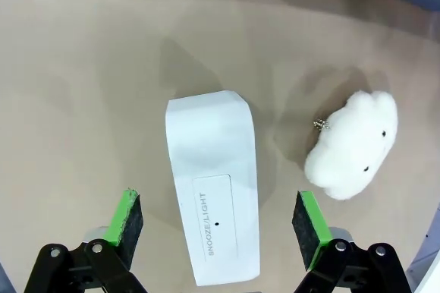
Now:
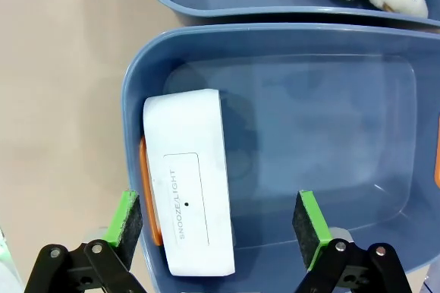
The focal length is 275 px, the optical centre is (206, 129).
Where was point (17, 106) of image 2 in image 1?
out of view
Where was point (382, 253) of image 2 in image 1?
on the gripper
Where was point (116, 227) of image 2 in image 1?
on the gripper
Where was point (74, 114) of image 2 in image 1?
out of view
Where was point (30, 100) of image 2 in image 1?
out of view
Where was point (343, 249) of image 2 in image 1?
on the gripper
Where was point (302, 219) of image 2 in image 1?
on the gripper
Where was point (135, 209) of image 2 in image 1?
on the gripper
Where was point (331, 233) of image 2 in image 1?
on the gripper
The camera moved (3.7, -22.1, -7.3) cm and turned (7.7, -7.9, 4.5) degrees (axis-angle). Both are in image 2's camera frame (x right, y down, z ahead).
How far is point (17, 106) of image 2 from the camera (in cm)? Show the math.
Same point in image 1: out of view, so can't triangulate
Depth by eye ≈ 24.5 cm
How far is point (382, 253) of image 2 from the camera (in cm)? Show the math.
Same point in image 1: it moves with the camera, so can't triangulate
Depth by eye ≈ 8.1 cm
